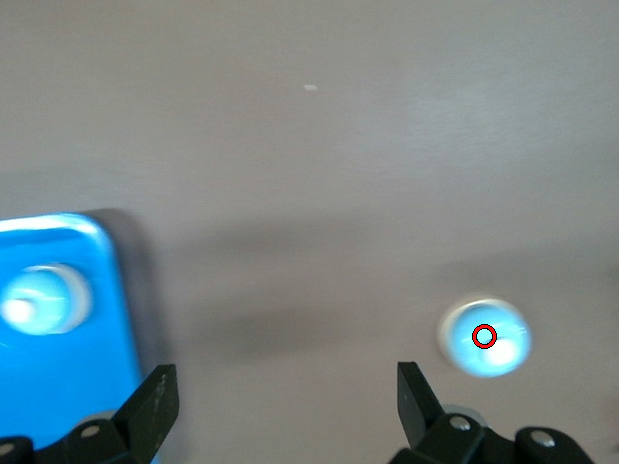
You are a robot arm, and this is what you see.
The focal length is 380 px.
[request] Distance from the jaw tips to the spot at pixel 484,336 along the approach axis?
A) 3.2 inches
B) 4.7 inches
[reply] B) 4.7 inches
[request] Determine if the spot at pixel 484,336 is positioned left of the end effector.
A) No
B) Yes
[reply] A) No
